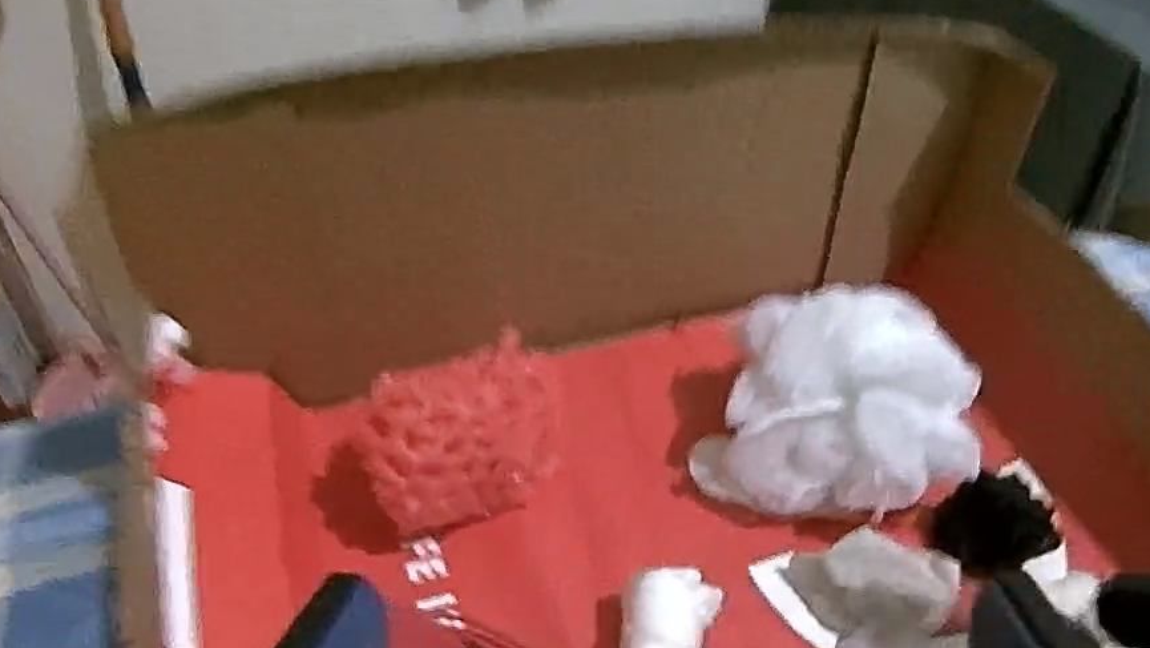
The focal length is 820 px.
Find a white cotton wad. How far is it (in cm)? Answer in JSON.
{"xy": [847, 401], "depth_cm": 27.1}
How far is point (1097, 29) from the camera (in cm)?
73.1
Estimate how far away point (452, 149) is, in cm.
25.5
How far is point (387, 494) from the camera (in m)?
0.24
